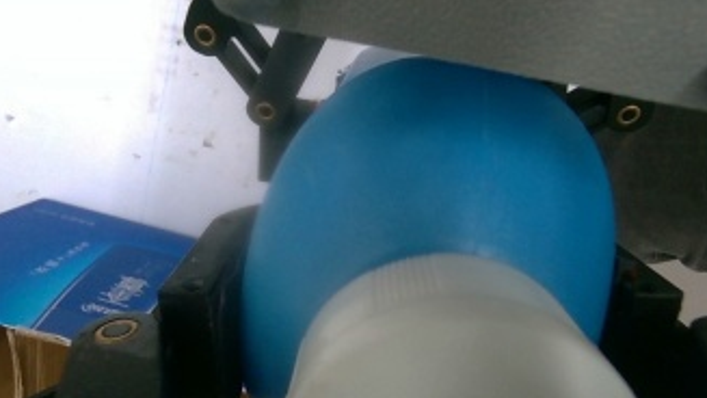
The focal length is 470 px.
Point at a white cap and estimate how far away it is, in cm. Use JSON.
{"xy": [452, 375], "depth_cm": 4.7}
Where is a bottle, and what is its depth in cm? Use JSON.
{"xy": [431, 269], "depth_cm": 6.1}
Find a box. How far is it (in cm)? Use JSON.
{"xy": [3, 284], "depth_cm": 25.6}
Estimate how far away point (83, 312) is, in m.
0.253
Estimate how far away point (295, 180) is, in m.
0.076
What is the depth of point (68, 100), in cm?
35.7
